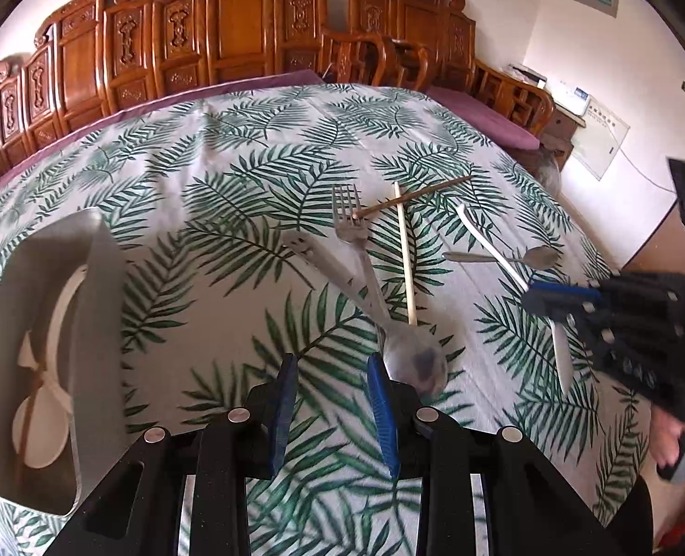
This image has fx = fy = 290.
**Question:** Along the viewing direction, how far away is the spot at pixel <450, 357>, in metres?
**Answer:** 0.176 metres

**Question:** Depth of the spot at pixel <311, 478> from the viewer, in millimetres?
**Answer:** 122 millimetres

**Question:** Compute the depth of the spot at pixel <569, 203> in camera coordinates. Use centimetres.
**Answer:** 132.3 centimetres

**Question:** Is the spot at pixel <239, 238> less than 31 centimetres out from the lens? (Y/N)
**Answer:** Y

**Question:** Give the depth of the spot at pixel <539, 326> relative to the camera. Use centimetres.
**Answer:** 20.0 centimetres

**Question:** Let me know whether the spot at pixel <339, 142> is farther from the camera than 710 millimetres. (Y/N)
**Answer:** N

